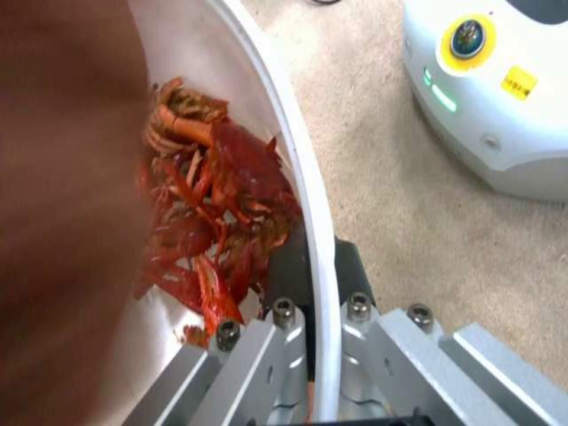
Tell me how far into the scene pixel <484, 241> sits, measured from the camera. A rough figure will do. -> The camera sees pixel <484, 241> at a depth of 0.63 m.
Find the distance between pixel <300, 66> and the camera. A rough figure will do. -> The distance between the camera and pixel <300, 66> comes out to 0.93 m.
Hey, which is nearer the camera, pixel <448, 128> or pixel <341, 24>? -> Between pixel <448, 128> and pixel <341, 24>, the one more in the foreground is pixel <448, 128>.
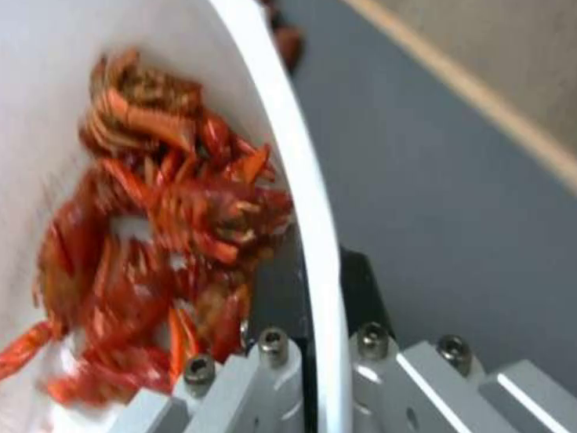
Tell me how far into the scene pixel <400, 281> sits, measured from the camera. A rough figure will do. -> The camera sees pixel <400, 281> at a depth of 0.28 m.
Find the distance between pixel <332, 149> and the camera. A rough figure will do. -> The distance between the camera and pixel <332, 149> comes out to 0.33 m.
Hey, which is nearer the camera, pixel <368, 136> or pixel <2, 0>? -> Between pixel <368, 136> and pixel <2, 0>, the one more in the foreground is pixel <2, 0>.
